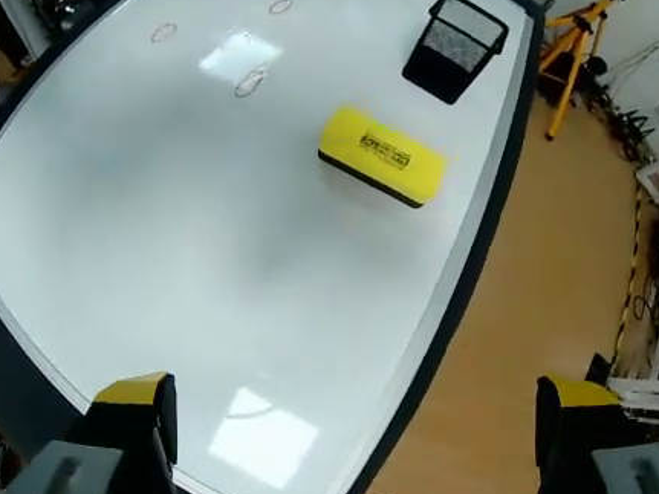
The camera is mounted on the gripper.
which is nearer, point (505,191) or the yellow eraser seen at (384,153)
The nearer one is the yellow eraser seen at (384,153).

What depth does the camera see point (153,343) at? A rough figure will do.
Around 231 millimeters.

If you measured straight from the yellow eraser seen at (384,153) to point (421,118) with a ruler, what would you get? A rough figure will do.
Around 89 millimeters.

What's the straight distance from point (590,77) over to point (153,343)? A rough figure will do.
I get 2307 millimeters.

